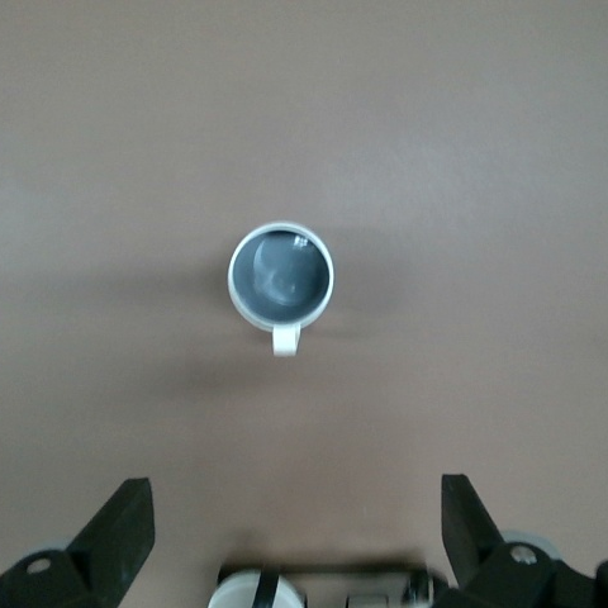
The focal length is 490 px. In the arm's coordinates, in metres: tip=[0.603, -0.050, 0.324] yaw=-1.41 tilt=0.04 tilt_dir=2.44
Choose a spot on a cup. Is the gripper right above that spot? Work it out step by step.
Cup: at (280, 269)
Where the gripper would land: (325, 319)
Gap right in the image: about -0.041 m
Gap up in the image: about 0.052 m
Image right, in the arm's axes = (cos(yaw), sin(yaw)) = (cos(-1.41), sin(-1.41)) = (0.160, -0.987)
Image up, in the arm's axes = (-sin(yaw), cos(yaw)) = (0.987, 0.160)
Move = gap right * image right + gap up * image up = -0.041 * (0.160, -0.987) + 0.052 * (0.987, 0.160) = (0.045, 0.049) m
New position = tip + move = (0.603, -0.050) + (0.045, 0.049) = (0.648, -0.001) m
Length of the move = sqrt(0.045^2 + 0.049^2) = 0.067 m
Lined up (within 0.02 m)? 0.067 >= 0.02, so no
